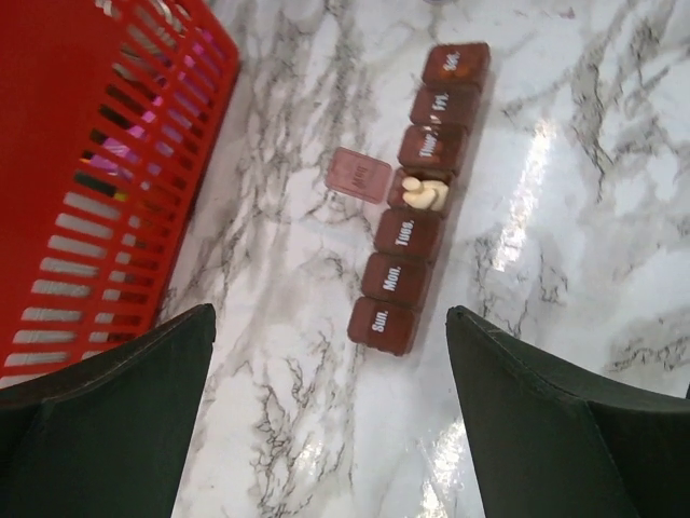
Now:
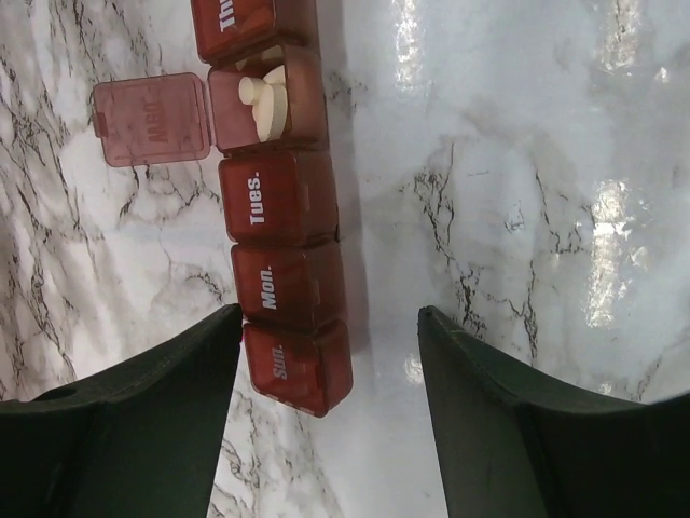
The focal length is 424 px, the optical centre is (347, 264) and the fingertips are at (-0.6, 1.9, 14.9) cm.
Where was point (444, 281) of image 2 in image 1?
[474, 299]
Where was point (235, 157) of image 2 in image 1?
[397, 209]
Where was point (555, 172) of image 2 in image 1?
[552, 256]
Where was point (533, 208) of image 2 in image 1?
[535, 272]
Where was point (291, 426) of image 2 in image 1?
[346, 368]
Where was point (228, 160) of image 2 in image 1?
[391, 209]
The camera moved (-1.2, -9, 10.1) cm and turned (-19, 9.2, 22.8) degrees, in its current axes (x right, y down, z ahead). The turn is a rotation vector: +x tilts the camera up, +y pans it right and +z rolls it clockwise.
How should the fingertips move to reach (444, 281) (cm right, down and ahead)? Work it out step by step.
In image 1: (474, 299)
Lens distortion: small
Corrected for the turn = (474, 299) rotated by (19, -9.2, -22.8) degrees = (383, 121)
Parallax in y = 121 − 281 = -160 px
Pixels from centre = 121 − 264 = -143 px
Depth = (focal length × move down − pixels from centre × move ahead) ÷ parallax = (424 × (-9) − (-143) × 10.1) ÷ (-160) = (-3816 − (-1444.3)) ÷ (-160) = -2371.7 ÷ (-160) = 14.8 cm
Right of the camera = (x − centre x) × depth ÷ focal length = (444 − 347) × 14.8 ÷ 424 = 3.4 cm
Down from the camera = (y − centre y) × depth ÷ focal length = (281 − 264) × 14.8 ÷ 424 = 0.6 cm
From the fingertips = (right, down, depth) − fingertips = (3.4, 0.6, 14.8) − (-0.6, 1.9, 14.9) = (4.0, -1.3, -0.1) cm
Between the fingers? maybe
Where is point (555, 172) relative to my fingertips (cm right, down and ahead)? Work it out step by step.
In image 1: (552, 256)
Lens distortion: small
Corrected for the turn = (552, 256) rotated by (19, -9.2, -22.8) degrees = (442, 47)
Parallax in y = 47 − 172 = -125 px
Pixels from centre = 47 − 264 = -217 px
Depth = (focal length × move down − pixels from centre × move ahead) ÷ parallax = (424 × (-9) − (-217) × 10.1) ÷ (-125) = (-3816 − (-2191.7)) ÷ (-125) = -1624.3 ÷ (-125) = 13.0 cm
Right of the camera = (x − centre x) × depth ÷ focal length = (555 − 347) × 13.0 ÷ 424 = 6.4 cm
Down from the camera = (y − centre y) × depth ÷ focal length = (172 − 264) × 13.0 ÷ 424 = -2.8 cm
From the fingertips = (right, down, depth) − fingertips = (6.4, -2.8, 13.0) − (-0.6, 1.9, 14.9) = (7.0, -4.7, -1.9) cm
Between the fingers? no
